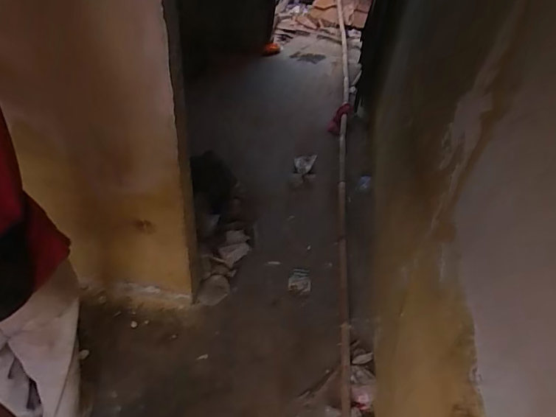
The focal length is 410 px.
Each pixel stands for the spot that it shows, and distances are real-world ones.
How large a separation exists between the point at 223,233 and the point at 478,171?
3.848 feet

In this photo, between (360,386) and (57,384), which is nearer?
(57,384)

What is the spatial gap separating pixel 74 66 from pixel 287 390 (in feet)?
3.873

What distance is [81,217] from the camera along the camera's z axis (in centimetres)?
130.3

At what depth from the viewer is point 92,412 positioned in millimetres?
1352

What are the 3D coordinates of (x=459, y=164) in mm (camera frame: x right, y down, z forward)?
(438, -106, 997)

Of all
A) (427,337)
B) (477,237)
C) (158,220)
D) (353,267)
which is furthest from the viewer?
(353,267)

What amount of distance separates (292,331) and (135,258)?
0.636 m

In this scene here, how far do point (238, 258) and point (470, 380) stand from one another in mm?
1144

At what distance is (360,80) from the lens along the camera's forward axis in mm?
2801

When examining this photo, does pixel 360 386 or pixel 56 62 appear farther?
pixel 360 386

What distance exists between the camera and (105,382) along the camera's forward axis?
1424mm

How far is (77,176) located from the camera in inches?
46.04

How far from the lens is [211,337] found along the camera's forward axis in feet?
5.062

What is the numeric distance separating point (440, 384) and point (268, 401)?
0.716 meters

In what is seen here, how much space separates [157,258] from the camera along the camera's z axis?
1.453 meters

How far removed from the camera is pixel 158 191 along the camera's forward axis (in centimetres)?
122.9

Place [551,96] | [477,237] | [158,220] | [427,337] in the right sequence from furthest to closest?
[158,220], [427,337], [477,237], [551,96]

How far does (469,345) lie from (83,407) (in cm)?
120.2

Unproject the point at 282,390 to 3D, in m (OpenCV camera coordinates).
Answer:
(0.017, 0.630, 1.434)

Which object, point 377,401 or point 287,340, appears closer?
point 377,401

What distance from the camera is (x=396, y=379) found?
1.205 metres

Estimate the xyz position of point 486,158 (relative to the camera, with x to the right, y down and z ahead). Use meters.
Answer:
(0.433, -0.105, 0.859)
